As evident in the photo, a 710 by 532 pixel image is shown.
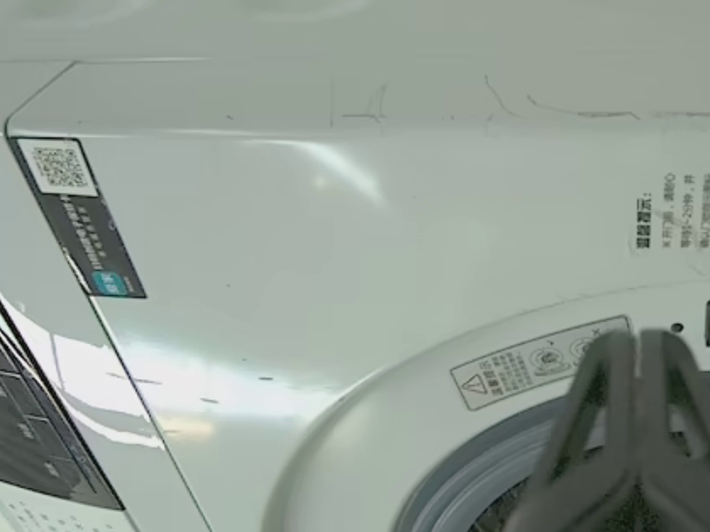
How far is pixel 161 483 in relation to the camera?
1.383 ft

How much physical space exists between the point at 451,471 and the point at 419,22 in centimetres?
20.1

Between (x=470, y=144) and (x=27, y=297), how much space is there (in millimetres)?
188

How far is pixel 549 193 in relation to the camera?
0.273m

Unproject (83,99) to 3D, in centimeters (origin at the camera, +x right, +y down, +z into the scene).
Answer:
(-8.7, -5.6, 32.3)

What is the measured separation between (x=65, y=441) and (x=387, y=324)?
178 mm

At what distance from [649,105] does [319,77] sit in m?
0.115

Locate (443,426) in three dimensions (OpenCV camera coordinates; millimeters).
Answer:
(38, 71, 379)

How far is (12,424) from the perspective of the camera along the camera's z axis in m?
0.430

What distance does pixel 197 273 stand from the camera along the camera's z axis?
332 mm

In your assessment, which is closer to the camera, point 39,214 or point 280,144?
point 280,144

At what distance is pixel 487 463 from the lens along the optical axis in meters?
0.386

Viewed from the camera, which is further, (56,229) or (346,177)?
(56,229)

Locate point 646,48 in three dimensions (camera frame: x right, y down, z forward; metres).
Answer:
(0.102, -0.080, 0.290)

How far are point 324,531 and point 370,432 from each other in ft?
0.267

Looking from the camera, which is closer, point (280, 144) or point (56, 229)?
point (280, 144)

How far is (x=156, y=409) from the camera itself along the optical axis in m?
0.389

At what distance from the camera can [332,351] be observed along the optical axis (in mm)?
339

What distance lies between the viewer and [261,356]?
35.1 centimetres

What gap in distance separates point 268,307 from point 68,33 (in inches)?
5.39

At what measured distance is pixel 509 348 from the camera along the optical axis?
1.120 feet
